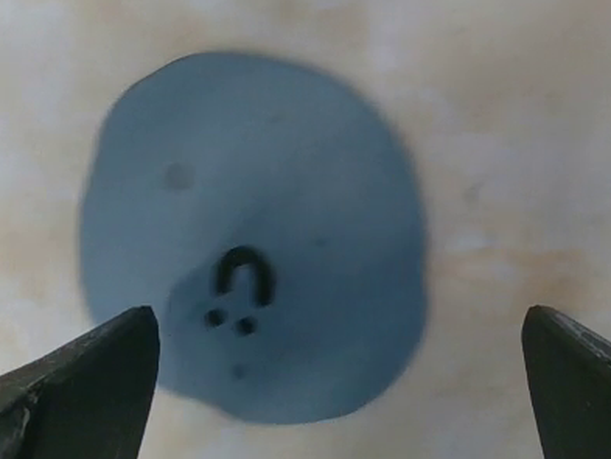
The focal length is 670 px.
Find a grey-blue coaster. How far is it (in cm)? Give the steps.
Pixel: (254, 227)
Endpoints: (254, 56), (254, 420)
Size in the image = 420 - 56 = 364 px
Real size: about 8.6 cm
Distance from the camera = focal length * real size / size in the image = 670 * 8.6 / 364 = 15.8 cm
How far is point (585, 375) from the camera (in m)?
0.111
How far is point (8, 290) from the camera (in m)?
0.164
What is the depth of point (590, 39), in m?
0.148
